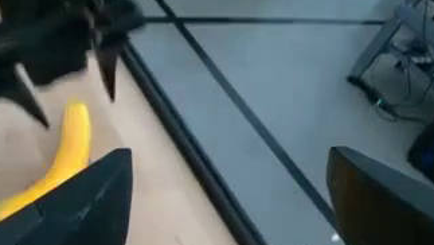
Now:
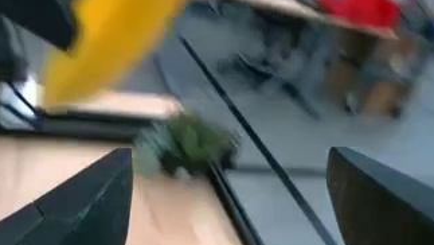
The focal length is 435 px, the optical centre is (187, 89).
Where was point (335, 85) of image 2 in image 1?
out of view
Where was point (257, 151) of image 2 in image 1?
[152, 0]
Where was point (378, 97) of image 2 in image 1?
out of view
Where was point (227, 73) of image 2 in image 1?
out of view
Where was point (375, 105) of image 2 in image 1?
out of view
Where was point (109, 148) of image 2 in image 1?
out of view
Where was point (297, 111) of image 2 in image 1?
out of view
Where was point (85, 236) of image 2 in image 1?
on the gripper
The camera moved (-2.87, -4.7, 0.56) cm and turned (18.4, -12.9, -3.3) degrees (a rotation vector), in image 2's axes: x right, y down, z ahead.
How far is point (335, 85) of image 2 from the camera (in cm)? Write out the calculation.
In image 1: out of view, so can't triangulate
Depth by eye ≈ 363.6 cm
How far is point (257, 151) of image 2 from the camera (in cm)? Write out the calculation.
In image 1: (152, 0)
Lens distortion: small
Without the rotation = (152, 0) rotated by (-18.4, 12.9, 3.3) degrees = (252, 143)
Shift in y = 143 - 151 = -8 px, too small to triangulate
Depth by eye ≈ 253.0 cm
